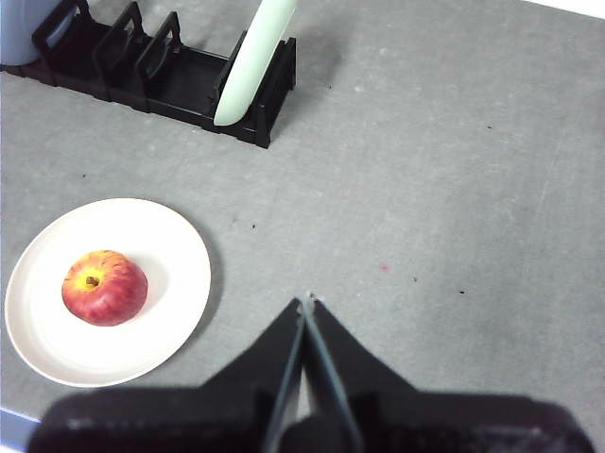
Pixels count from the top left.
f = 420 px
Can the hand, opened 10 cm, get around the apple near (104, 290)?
Yes.
